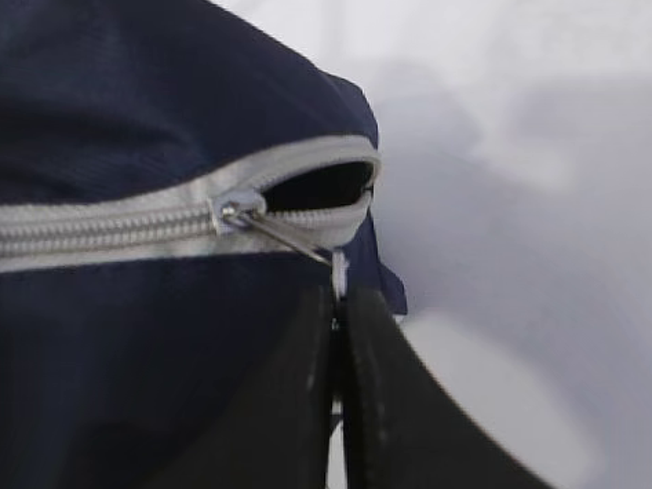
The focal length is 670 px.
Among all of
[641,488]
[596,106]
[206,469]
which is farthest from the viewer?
[596,106]

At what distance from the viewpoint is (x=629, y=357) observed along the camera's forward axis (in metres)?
0.28

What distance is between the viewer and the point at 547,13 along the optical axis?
1.259 ft

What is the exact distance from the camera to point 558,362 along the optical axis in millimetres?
281

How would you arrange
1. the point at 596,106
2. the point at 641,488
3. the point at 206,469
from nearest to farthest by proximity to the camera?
the point at 206,469 < the point at 641,488 < the point at 596,106

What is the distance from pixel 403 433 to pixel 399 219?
0.27 m

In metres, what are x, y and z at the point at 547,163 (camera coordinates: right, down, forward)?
(0.110, -0.040, 0.331)

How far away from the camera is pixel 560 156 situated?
1.086 feet

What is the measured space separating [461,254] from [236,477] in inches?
10.33

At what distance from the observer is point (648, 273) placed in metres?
0.29

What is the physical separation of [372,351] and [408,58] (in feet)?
1.09

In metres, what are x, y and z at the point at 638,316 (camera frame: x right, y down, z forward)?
(0.130, 0.029, 0.282)

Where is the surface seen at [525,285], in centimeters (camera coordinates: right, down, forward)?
(8.9, 1.8, 30.3)

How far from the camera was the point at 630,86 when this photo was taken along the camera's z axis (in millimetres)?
341

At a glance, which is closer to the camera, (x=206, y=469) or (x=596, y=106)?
(x=206, y=469)

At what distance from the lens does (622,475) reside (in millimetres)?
254

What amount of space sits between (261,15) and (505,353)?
308mm

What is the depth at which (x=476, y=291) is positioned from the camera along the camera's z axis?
1.012 ft

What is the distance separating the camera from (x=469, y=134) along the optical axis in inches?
13.99

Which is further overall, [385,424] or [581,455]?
[581,455]

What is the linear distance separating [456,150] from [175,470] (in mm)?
303

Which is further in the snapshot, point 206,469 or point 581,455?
point 581,455

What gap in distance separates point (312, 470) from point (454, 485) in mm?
14
